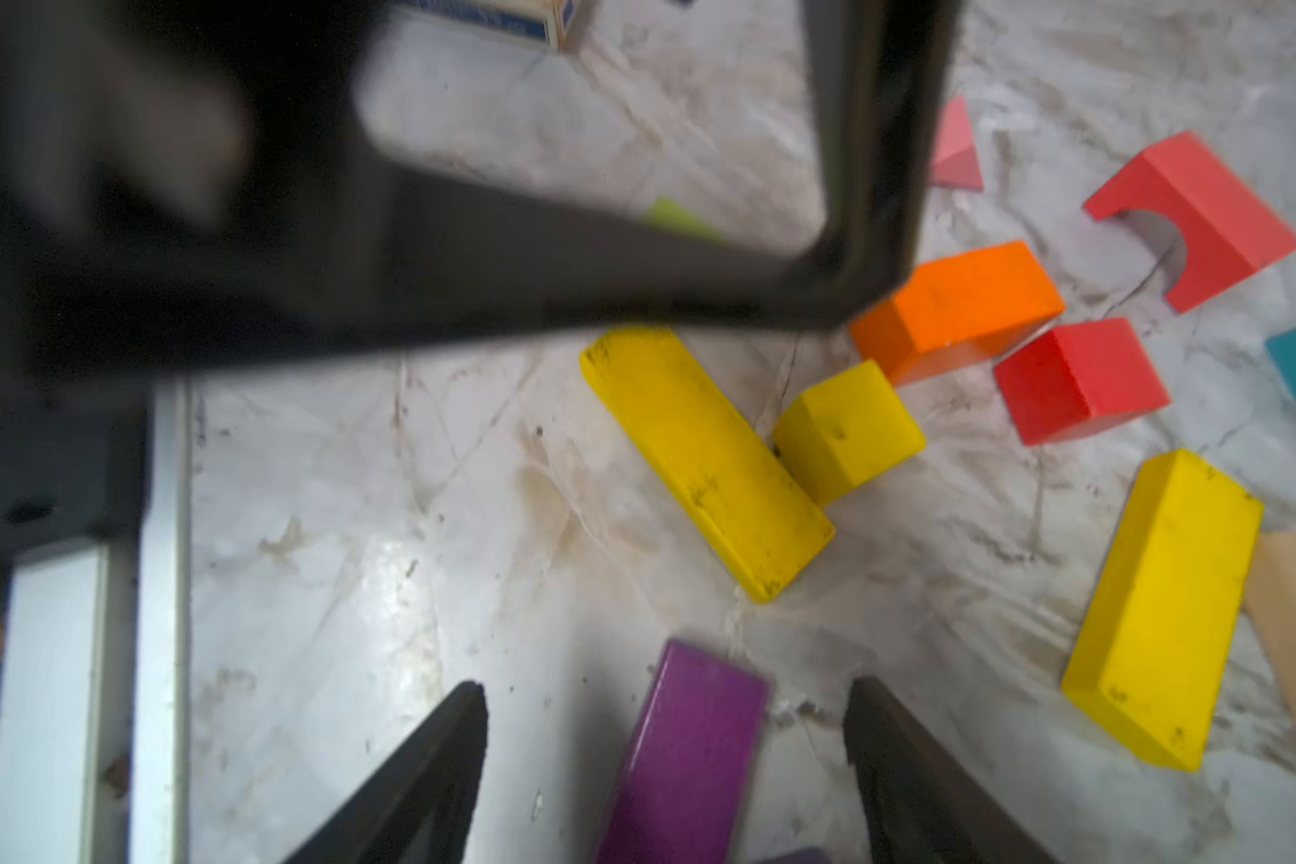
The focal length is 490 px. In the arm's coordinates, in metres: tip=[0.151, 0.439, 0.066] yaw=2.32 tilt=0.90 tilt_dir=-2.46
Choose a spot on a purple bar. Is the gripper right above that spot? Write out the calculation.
Purple bar: at (684, 754)
Where the gripper would land: (661, 697)
Offset right in the image: about 0.005 m
Offset up in the image: about -0.012 m
Image right, in the arm's axes = (cos(yaw), sin(yaw)) = (cos(2.32), sin(2.32)) = (-0.681, 0.732)
Image up, in the arm's axes = (-sin(yaw), cos(yaw)) = (-0.732, -0.681)
Move = offset right * image right + offset up * image up = 0.005 * (-0.681, 0.732) + (-0.012) * (-0.732, -0.681) = (0.005, 0.012) m
Goal = tip + move = (0.151, 0.439) + (0.005, 0.012) = (0.156, 0.451) m
Length of the move = sqrt(0.005^2 + 0.012^2) = 0.013 m
Lined up (within 0.02 m)? 0.013 < 0.02, so yes
